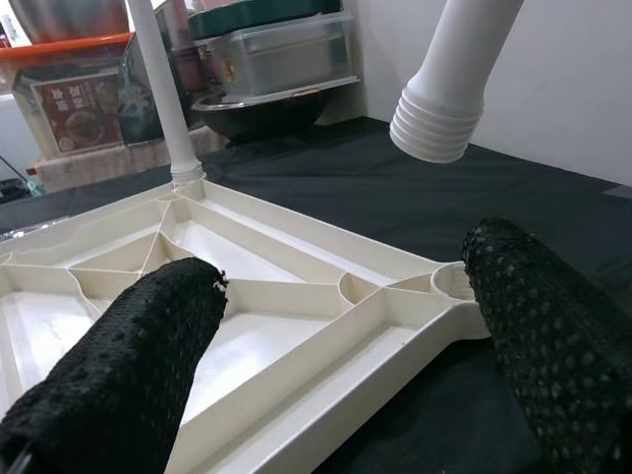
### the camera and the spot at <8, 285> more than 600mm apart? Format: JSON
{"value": false}

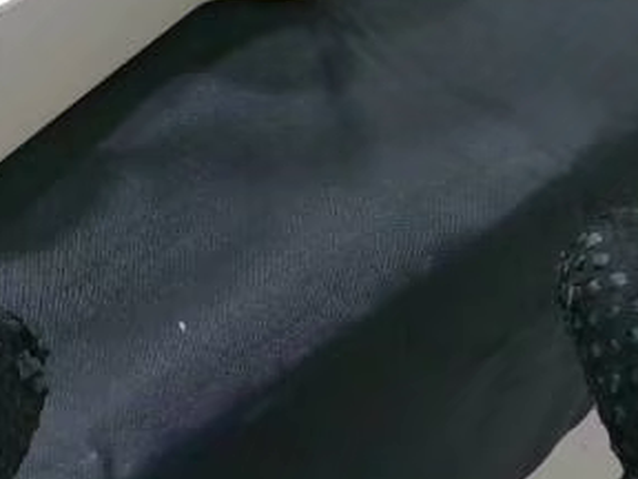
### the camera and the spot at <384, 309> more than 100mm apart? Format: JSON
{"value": true}

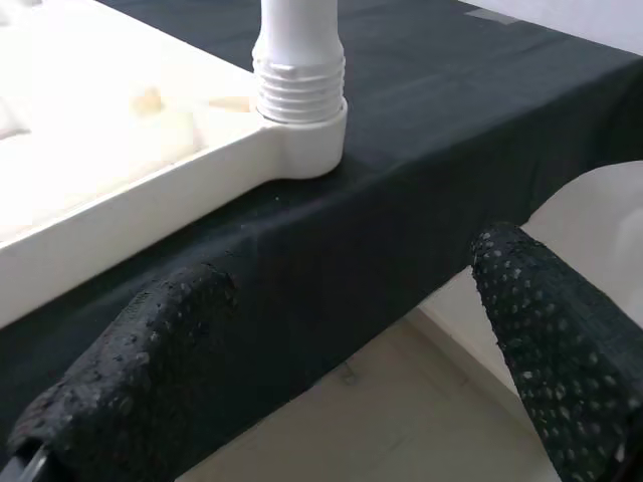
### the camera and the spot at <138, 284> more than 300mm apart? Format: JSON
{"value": false}

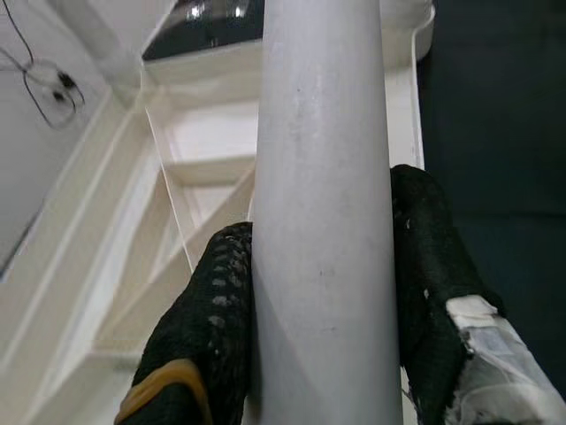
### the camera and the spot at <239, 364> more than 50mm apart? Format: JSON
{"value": true}

